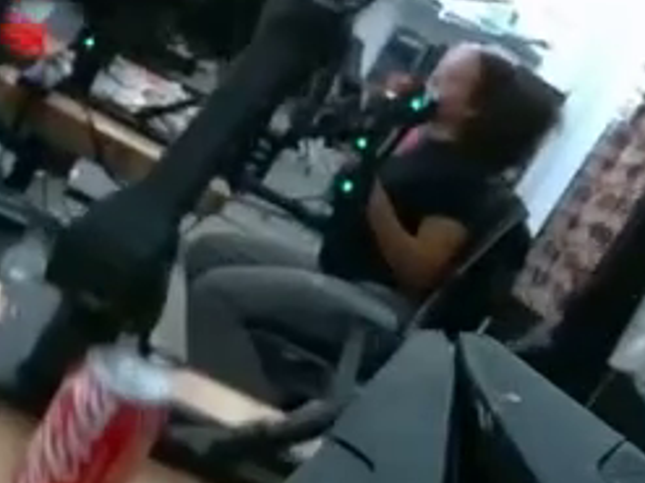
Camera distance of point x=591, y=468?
That's 2.7 inches.

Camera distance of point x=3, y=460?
That's 23.5 inches.

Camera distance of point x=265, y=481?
That's 28.1 inches.

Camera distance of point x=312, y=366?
That's 91.0 inches.

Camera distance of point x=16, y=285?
That's 30.6 inches.

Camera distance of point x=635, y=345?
That's 122.8 inches.

